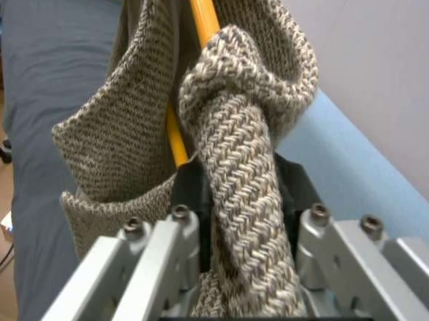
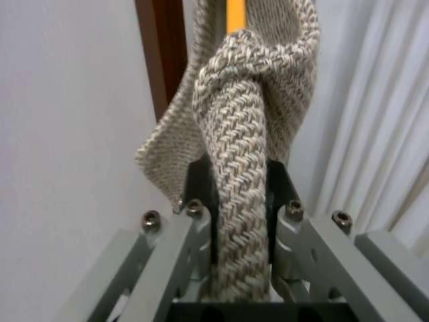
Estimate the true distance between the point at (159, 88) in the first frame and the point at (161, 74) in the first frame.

6 millimetres

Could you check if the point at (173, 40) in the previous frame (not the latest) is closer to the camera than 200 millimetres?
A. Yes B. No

A

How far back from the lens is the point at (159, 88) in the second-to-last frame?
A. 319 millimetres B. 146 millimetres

B

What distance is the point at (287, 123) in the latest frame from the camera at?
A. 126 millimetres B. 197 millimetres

A

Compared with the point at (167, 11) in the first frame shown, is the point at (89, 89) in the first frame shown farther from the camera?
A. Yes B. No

A

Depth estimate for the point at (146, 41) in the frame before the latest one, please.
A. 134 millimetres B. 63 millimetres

A

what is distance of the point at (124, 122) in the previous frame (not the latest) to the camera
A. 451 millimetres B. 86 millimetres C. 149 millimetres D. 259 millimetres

C

